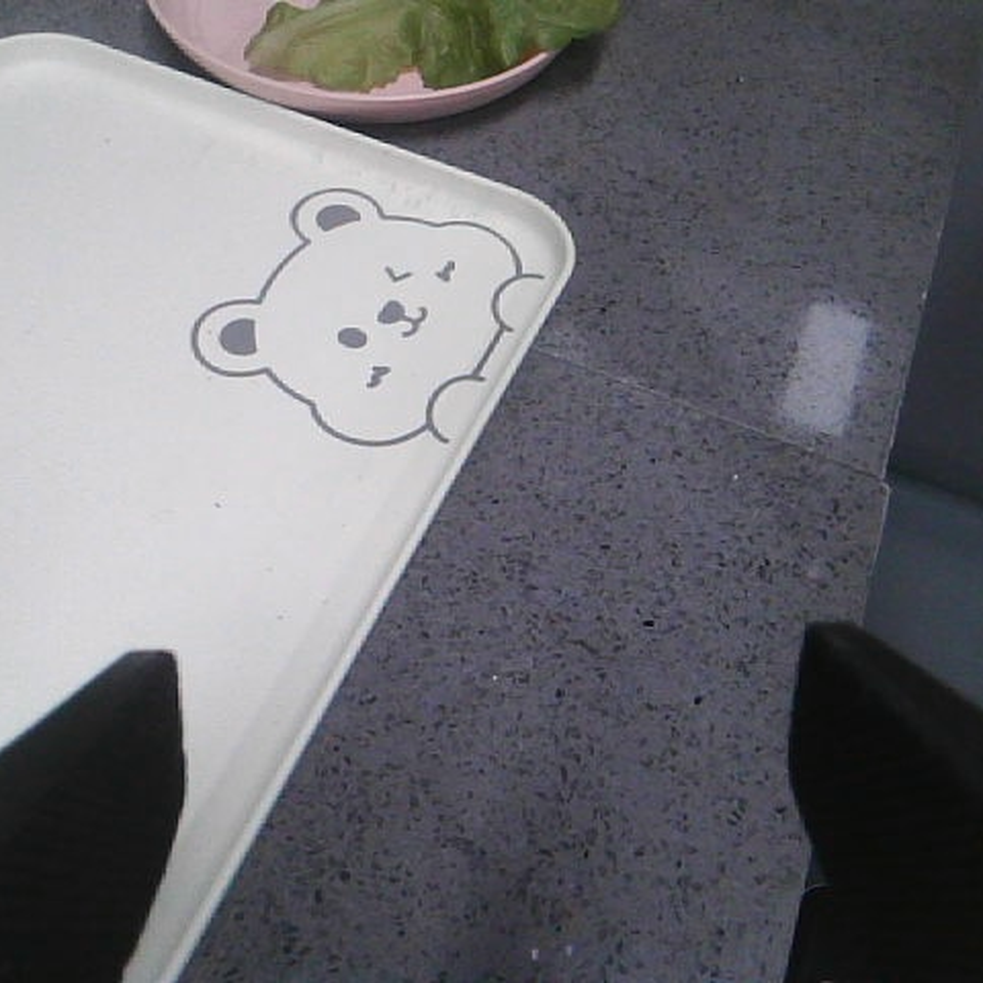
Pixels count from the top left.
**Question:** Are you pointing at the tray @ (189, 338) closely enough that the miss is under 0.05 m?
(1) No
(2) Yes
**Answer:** 1

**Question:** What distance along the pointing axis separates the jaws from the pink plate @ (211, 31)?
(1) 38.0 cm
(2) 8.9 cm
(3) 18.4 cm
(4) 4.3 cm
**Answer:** 1

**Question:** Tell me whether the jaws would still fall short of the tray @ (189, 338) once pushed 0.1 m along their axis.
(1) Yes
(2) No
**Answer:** 1

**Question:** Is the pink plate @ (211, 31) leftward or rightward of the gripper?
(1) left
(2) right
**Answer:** 1

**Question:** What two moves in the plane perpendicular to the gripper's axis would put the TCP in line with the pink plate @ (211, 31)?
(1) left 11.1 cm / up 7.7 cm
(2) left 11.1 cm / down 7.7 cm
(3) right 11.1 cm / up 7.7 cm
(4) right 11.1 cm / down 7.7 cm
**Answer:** 1

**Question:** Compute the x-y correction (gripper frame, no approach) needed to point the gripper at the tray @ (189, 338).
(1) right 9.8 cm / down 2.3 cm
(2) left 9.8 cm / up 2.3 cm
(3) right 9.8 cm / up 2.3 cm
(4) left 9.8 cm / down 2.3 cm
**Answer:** 4

